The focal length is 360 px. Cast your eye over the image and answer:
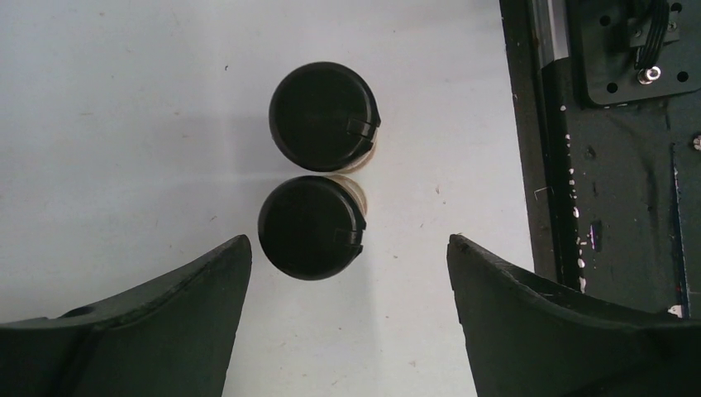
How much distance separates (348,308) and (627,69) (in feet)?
0.76

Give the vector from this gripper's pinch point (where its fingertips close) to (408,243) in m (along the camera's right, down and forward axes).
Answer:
(0.039, 0.011, 0.088)

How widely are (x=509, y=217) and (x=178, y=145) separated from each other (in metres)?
0.23

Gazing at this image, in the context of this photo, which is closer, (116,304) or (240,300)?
(116,304)

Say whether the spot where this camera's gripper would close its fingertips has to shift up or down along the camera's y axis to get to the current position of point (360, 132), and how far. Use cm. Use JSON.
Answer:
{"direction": "up", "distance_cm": 4.2}

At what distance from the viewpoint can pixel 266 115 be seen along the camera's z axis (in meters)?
0.24

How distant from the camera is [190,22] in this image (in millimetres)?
239

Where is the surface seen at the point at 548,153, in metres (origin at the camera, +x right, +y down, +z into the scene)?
(0.131, -0.031, 0.236)

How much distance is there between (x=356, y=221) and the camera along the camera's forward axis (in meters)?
0.13

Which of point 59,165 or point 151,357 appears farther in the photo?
point 59,165

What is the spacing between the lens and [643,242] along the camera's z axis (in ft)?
0.74

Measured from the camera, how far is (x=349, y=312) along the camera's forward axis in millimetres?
243

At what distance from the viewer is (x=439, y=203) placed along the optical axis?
0.771 ft

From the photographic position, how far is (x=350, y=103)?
0.428ft

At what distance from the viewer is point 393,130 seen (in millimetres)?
234

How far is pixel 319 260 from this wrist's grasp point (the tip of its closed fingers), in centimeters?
1.9

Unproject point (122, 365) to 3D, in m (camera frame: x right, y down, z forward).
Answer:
(-0.043, 0.031, 0.065)

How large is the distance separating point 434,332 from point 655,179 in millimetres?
170

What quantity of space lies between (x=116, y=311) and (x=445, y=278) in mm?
201

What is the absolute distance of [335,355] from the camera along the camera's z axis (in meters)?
0.25

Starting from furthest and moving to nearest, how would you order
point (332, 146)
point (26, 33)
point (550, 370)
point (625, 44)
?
point (26, 33), point (625, 44), point (332, 146), point (550, 370)

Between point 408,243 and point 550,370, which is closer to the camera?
point 550,370

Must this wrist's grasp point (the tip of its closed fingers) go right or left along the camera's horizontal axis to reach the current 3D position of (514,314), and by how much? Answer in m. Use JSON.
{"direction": "right", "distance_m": 0.042}

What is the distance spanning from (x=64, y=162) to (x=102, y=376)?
0.26 meters

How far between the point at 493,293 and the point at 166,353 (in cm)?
8.5

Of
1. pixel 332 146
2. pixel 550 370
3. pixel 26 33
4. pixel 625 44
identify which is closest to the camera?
pixel 550 370

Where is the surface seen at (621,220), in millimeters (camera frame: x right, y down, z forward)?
(172, 13, 225)
